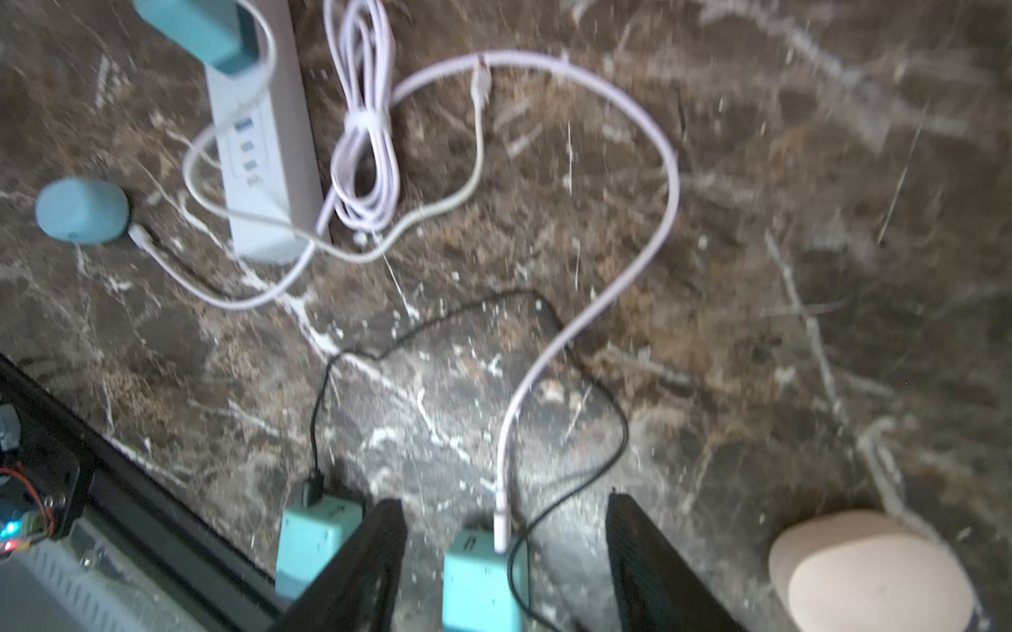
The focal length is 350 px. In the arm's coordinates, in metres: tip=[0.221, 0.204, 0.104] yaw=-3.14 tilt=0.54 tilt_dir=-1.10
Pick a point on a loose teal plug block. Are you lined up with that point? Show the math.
Loose teal plug block: at (481, 582)
Spot straight below the gripper: (554, 418)
Error right in the image ≈ -0.032 m
Error up in the image ≈ -0.071 m
Image right, in the arm's axes = (cos(yaw), sin(yaw)) = (cos(-3.14), sin(-3.14)) = (-1.000, -0.002)
Image up, in the arm's axes = (-sin(yaw), cos(yaw)) = (0.002, -1.000)
Move = error right * image right + error up * image up = -0.032 * (-1.000, -0.002) + (-0.071) * (0.002, -1.000) = (0.032, 0.071) m
Goal = tip + move = (0.221, 0.204) + (0.032, 0.071) = (0.253, 0.275) m
Length of the move = sqrt(0.032^2 + 0.071^2) = 0.078 m
Lined up (within 0.02 m)? 0.078 >= 0.02, so no
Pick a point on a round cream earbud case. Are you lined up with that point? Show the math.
Round cream earbud case: at (870, 569)
Spot straight below the gripper: (554, 418)
Error right in the image ≈ 0.124 m
Error up in the image ≈ -0.039 m
Image right, in the arm's axes = (cos(yaw), sin(yaw)) = (cos(-3.14), sin(-3.14)) = (-1.000, -0.002)
Image up, in the arm's axes = (-sin(yaw), cos(yaw)) = (0.002, -1.000)
Move = error right * image right + error up * image up = 0.124 * (-1.000, -0.002) + (-0.039) * (0.002, -1.000) = (-0.124, 0.039) m
Goal = tip + move = (0.221, 0.204) + (-0.124, 0.039) = (0.097, 0.243) m
Length of the move = sqrt((-0.124)^2 + 0.039^2) = 0.130 m
Lined up (within 0.02 m)? 0.130 >= 0.02, so no
